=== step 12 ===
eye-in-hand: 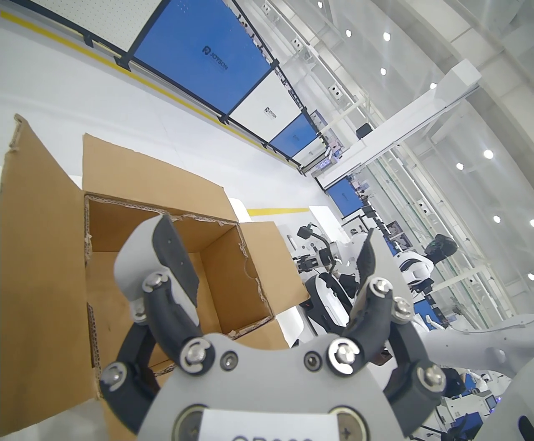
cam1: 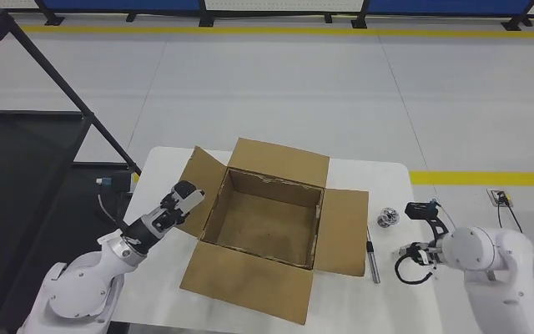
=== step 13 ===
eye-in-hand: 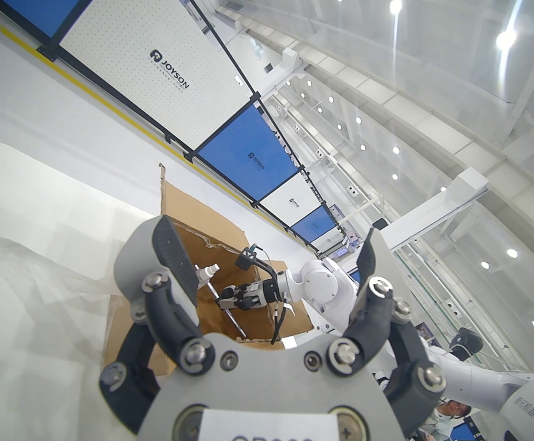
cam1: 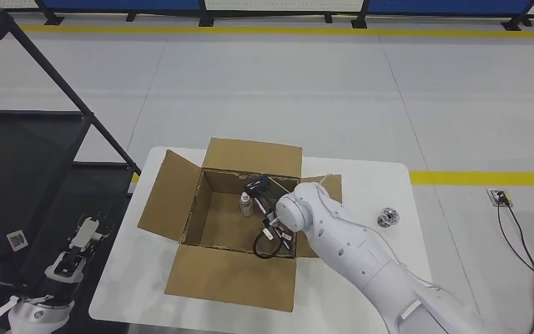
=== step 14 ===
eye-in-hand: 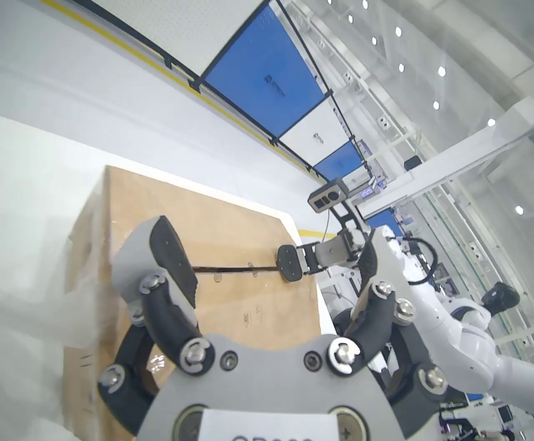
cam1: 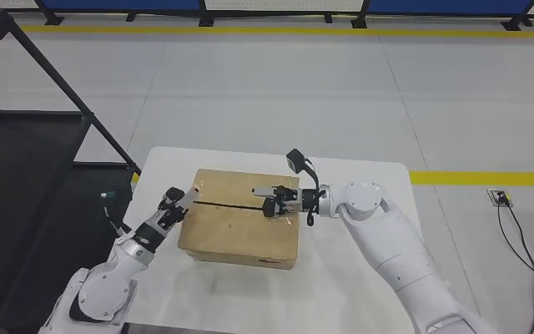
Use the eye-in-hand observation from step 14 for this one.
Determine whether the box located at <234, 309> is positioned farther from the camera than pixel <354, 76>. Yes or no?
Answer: No
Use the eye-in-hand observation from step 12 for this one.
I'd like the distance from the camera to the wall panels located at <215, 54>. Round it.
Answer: It's about 2.1 meters away.
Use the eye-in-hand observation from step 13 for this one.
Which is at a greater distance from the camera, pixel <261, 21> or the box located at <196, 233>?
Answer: The more distant is pixel <261, 21>.
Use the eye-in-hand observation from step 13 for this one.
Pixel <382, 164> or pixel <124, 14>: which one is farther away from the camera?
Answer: Pixel <382, 164> is the more distant one.
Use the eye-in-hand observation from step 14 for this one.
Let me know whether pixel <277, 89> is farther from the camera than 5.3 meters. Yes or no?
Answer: No
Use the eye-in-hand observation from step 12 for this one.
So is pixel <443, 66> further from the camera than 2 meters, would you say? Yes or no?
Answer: Yes
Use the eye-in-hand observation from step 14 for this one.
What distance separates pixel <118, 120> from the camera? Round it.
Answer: Around 1.2 meters.
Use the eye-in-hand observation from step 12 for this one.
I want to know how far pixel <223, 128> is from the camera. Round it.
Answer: The camera is 2.9 meters from pixel <223, 128>.
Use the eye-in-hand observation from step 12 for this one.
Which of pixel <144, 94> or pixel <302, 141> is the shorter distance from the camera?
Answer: pixel <144, 94>
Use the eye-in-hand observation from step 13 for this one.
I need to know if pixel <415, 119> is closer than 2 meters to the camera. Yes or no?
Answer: No
